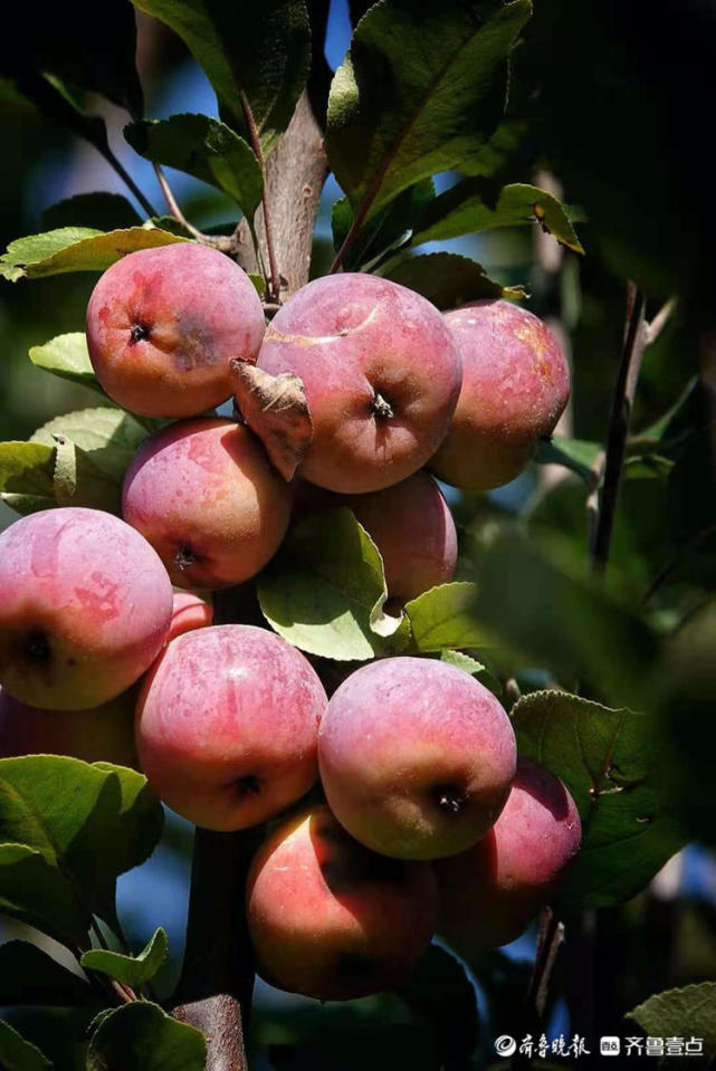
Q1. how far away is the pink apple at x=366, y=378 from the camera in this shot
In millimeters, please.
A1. 549 mm

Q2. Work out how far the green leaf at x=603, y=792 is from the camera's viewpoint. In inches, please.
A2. 23.0 in

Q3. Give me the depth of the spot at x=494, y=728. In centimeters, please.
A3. 52.5 cm

